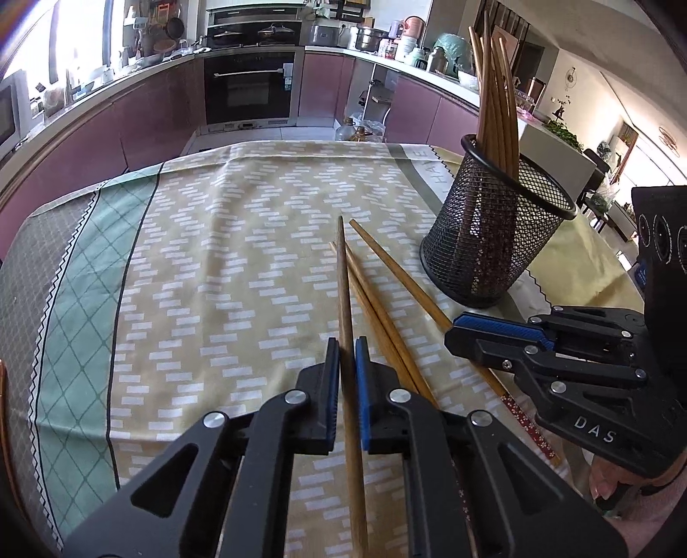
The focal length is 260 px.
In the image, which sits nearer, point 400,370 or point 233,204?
point 400,370

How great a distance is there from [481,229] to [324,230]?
11.5 cm

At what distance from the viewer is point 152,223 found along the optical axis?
0.179 m

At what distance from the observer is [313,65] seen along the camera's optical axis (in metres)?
1.657

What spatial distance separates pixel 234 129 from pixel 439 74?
1.800 metres

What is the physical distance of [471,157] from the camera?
125mm

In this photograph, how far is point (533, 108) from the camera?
68.7cm

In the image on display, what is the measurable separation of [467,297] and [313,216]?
0.135 m

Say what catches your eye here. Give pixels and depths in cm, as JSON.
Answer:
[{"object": "dark brown chopstick", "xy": [344, 275], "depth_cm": 16.1}, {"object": "oven", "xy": [249, 86], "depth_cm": 166.5}]

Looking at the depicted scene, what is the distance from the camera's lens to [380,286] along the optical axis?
0.578 ft

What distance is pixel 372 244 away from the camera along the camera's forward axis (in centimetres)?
19.5

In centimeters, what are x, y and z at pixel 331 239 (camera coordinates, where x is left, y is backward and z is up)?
(1.1, -19.7, 2.9)

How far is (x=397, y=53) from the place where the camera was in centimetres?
124.7

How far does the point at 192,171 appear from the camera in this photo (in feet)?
0.746

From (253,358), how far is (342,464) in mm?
72

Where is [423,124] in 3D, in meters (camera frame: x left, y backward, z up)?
(-0.333, -0.956, 0.656)

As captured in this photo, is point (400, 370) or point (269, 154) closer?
point (400, 370)

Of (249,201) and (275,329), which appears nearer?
(275,329)
